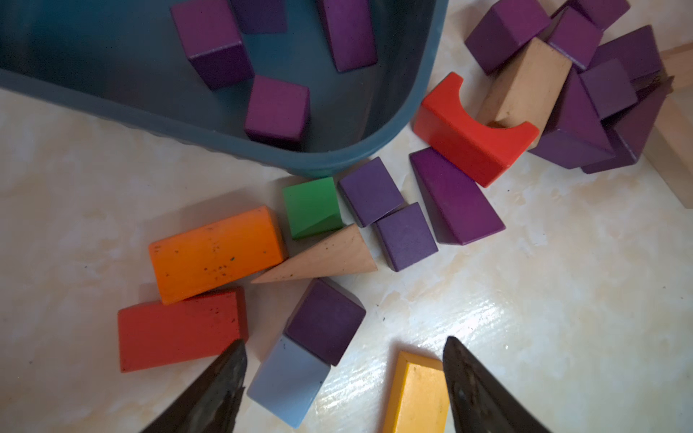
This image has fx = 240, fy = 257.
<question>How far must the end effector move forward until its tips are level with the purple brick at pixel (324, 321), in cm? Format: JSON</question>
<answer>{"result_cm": 2.2}</answer>
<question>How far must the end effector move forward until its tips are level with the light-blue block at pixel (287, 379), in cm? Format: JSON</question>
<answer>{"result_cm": 0.7}</answer>
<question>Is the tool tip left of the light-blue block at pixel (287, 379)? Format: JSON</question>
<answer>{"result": false}</answer>
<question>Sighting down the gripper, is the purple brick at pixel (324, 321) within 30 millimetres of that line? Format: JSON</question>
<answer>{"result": true}</answer>
